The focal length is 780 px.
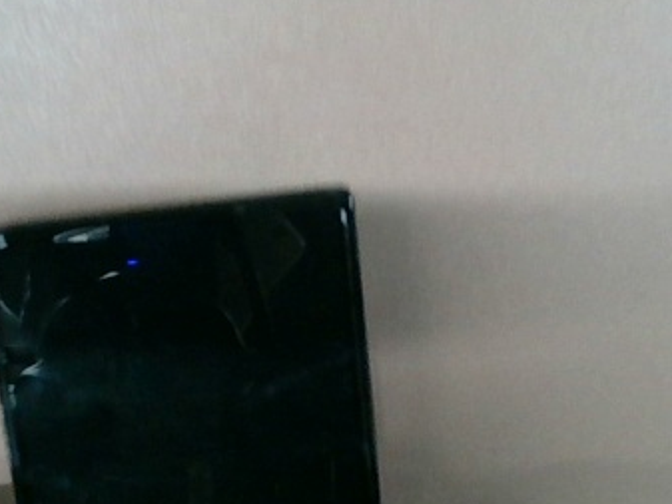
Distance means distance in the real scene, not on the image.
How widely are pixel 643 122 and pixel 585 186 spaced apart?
0.018m

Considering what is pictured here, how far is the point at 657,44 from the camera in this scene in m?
0.168

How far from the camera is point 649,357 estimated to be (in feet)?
0.590

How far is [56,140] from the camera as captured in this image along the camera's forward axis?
0.460 feet

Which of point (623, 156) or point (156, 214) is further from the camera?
point (623, 156)

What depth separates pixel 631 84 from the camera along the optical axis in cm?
16.8

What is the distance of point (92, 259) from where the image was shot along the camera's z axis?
0.136 meters

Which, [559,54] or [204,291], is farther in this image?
[559,54]

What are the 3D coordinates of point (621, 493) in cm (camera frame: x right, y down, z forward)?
(6.5, 5.5, 18.4)

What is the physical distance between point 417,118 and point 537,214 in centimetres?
3.4

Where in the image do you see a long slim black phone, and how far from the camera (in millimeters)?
(192,429), 142 millimeters

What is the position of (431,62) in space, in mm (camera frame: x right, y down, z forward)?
(19, -38, 156)

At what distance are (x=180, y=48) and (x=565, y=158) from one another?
8.3cm

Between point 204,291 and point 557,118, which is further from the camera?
point 557,118

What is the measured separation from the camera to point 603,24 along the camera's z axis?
6.45 inches

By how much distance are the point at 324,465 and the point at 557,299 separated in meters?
0.064

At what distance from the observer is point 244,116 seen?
0.487ft

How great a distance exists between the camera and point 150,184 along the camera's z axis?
146 mm
